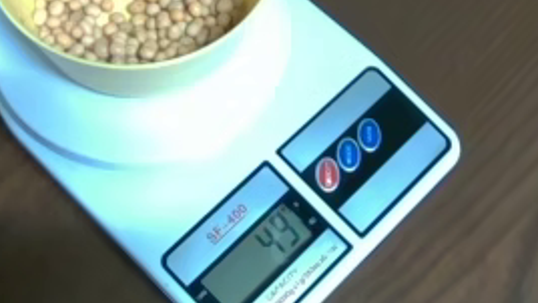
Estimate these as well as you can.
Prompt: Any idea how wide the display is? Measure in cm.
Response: 2.1 cm.

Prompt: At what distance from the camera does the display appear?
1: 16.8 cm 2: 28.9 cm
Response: 2

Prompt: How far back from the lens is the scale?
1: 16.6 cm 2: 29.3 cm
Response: 2

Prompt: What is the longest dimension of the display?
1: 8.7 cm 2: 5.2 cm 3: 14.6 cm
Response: 2

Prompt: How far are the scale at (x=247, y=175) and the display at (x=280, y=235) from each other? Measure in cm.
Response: 3.1 cm.

